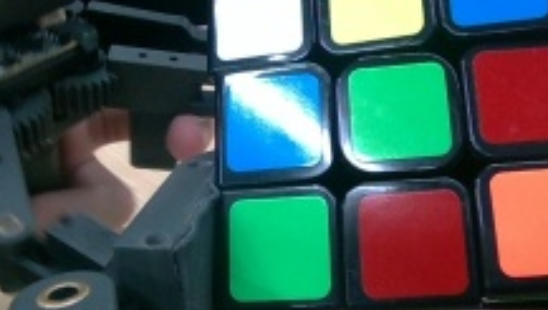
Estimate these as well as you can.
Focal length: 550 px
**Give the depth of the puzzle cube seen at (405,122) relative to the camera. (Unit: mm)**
79 mm

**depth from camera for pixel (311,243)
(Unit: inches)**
3.0 in

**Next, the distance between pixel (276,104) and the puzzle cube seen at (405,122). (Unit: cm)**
2.0 cm

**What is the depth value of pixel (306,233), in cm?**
7.7 cm

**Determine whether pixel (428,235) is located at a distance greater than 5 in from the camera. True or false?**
false

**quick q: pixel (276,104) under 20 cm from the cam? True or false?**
true

